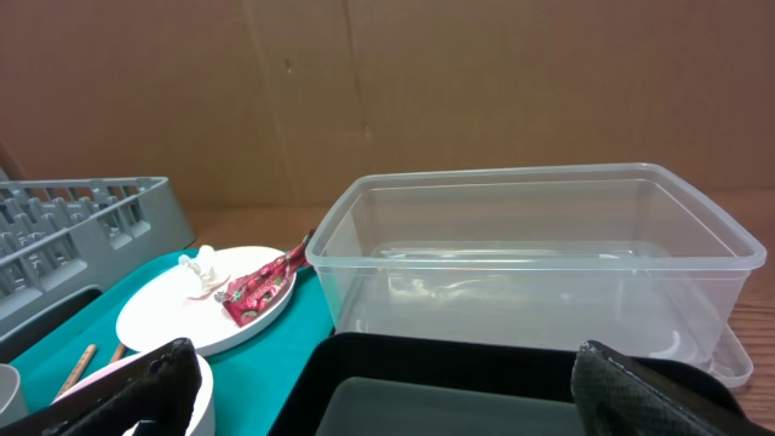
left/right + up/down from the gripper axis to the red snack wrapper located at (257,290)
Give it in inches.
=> left by 5.3, down by 6.6
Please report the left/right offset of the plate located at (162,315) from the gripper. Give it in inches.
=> left by 9.6
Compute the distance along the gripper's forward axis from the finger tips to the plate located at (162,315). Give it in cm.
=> 27.0
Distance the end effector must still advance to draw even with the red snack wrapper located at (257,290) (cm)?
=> 26.6
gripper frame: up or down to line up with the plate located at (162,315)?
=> down
